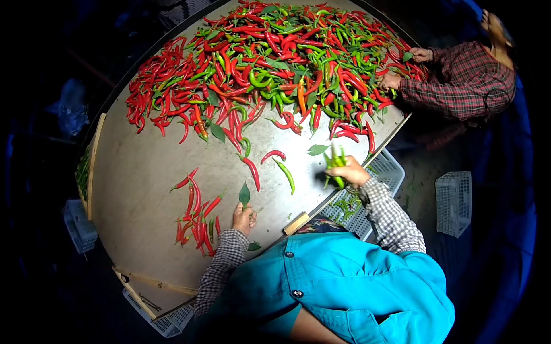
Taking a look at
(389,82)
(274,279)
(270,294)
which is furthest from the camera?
(389,82)

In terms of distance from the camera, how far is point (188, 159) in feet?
2.004

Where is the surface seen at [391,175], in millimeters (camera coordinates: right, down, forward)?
(851, 7, 1120)

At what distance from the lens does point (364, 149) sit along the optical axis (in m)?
0.585

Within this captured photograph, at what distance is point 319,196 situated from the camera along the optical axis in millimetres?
587

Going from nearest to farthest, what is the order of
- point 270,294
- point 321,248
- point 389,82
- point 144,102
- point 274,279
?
1. point 270,294
2. point 274,279
3. point 321,248
4. point 389,82
5. point 144,102

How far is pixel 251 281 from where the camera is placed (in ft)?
0.764

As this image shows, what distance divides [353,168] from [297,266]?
0.924 feet

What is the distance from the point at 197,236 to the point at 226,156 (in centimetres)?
31.8

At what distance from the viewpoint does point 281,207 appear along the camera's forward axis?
0.590 metres

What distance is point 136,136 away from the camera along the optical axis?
2.049ft

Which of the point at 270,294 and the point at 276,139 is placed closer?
the point at 270,294

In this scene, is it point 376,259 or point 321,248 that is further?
point 321,248

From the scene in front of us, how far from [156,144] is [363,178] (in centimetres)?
77.0

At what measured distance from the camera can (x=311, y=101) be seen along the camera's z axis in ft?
1.795

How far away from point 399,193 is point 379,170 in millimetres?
340

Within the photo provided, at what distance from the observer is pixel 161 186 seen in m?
0.610

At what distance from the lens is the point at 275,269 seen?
0.246 m

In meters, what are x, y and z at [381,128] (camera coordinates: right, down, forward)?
(0.398, -0.176, 0.575)

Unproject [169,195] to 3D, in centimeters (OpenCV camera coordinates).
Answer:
(-42.7, 8.4, 60.6)

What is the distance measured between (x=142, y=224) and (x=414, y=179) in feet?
6.781

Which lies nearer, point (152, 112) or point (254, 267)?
point (254, 267)

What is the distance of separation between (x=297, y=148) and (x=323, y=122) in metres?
0.135
